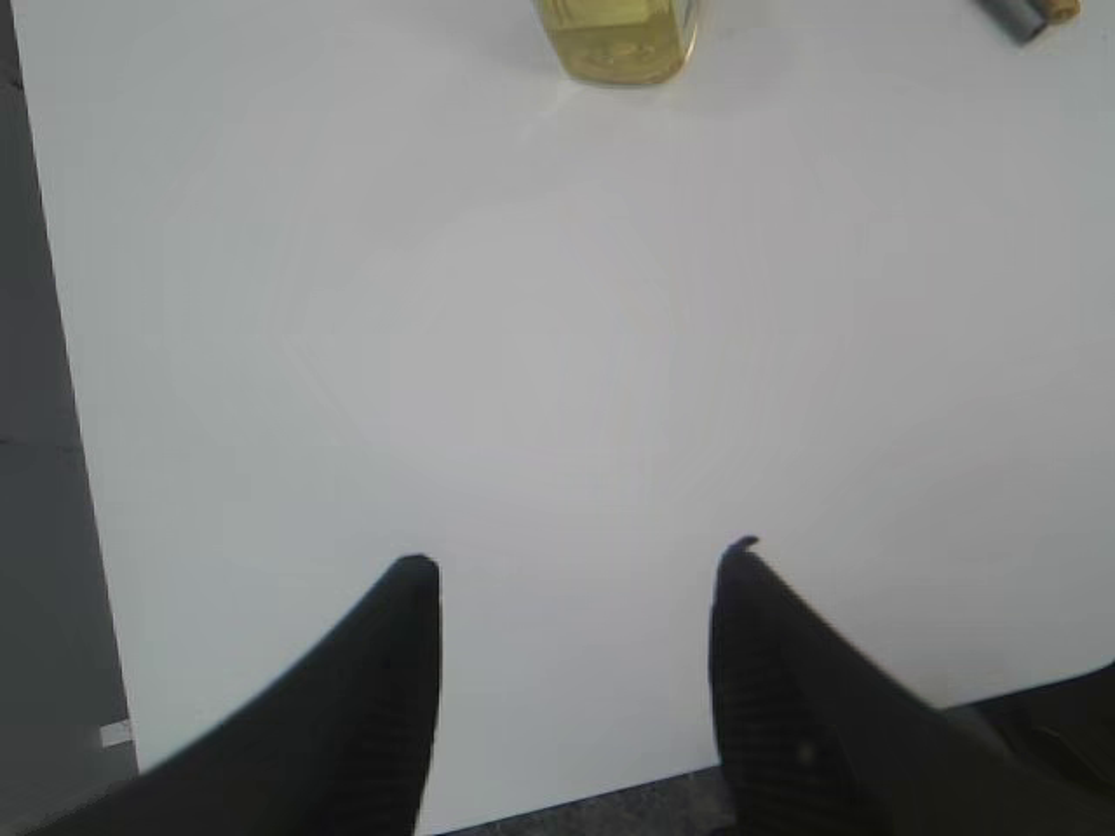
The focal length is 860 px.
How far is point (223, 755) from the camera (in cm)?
7.2
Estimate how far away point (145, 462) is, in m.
0.415
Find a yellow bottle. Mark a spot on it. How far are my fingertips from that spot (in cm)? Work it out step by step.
Where the fingertips would meet: pixel (574, 614), depth ~ 12.0 cm
Yellow bottle: pixel (614, 42), depth ~ 36.1 cm
Ahead = object depth - fingertip depth = 36.1 - 12.0 = 24.1 cm
Right of the fingertips ~ 2.1 cm
Down from the fingertips ~ -17.7 cm
Straight-line distance = sqrt(ahead**2 + right**2 + down**2) = sqrt(24.1**2 + 2.1**2 + (-17.7)**2) = 30.0 cm
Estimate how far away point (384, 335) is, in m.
0.396
